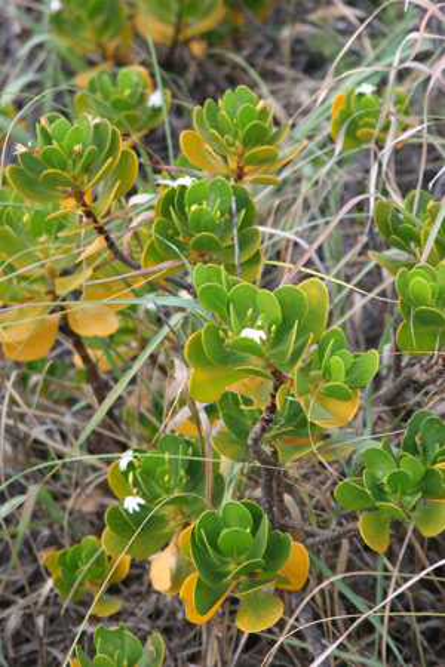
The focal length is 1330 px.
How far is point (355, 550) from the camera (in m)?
1.485
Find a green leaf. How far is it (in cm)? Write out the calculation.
Location: (30, 186)
Edges: (6, 171), (57, 200)
Span in pixels = sqrt((57 - 6)^2 + (200 - 171)^2) = 59 px
Real span ≈ 5.5 cm
Depth = focal length * real span / span in pixels = 1330 * 5.5 / 59 = 124.0 cm
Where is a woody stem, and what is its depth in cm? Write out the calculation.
Location: (104, 231)
Edges: (73, 193), (135, 269)
Span in pixels = sqrt((135 - 73)^2 + (269 - 193)^2) = 98 px
Real span ≈ 9.3 cm
Depth = focal length * real span / span in pixels = 1330 * 9.3 / 98 = 126.2 cm
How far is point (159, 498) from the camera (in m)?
1.210
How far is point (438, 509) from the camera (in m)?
1.129
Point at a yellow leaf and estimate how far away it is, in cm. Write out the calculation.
Location: (330, 408)
Edges: (301, 406), (356, 411)
Span in pixels = sqrt((356 - 301)^2 + (411 - 406)^2) = 55 px
Real span ≈ 4.6 cm
Depth = focal length * real span / span in pixels = 1330 * 4.6 / 55 = 111.2 cm
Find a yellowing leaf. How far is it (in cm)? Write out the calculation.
Location: (190, 601)
Edges: (180, 593), (218, 608)
Span in pixels = sqrt((218 - 180)^2 + (608 - 593)^2) = 41 px
Real span ≈ 3.6 cm
Depth = focal length * real span / span in pixels = 1330 * 3.6 / 41 = 116.8 cm
